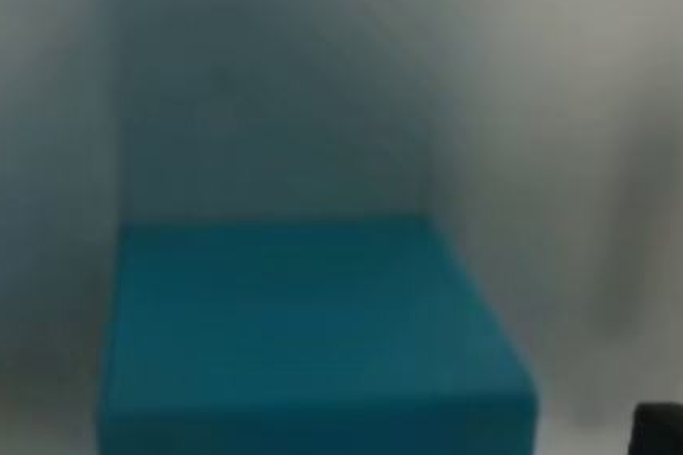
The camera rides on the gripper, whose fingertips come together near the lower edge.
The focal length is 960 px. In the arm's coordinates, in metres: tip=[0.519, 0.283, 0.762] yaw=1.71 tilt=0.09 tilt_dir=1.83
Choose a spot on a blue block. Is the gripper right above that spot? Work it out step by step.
Blue block: at (316, 411)
Going straight down, the gripper lands at: (296, 436)
Error right in the image ≈ -0.001 m
Error up in the image ≈ 0.020 m
Image right, in the arm's axes = (cos(yaw), sin(yaw)) = (cos(1.71), sin(1.71)) = (-0.139, 0.990)
Image up, in the arm's axes = (-sin(yaw), cos(yaw)) = (-0.990, -0.139)
Move = error right * image right + error up * image up = -0.001 * (-0.139, 0.990) + 0.020 * (-0.990, -0.139) = (-0.020, -0.004) m
Goal = tip + move = (0.519, 0.283) + (-0.020, -0.004) = (0.499, 0.279) m
Distance to move = sqrt((-0.020)^2 + (-0.004)^2) = 0.02040 m
Lined up (within 0.02 m)? 0.02040 >= 0.02, so no
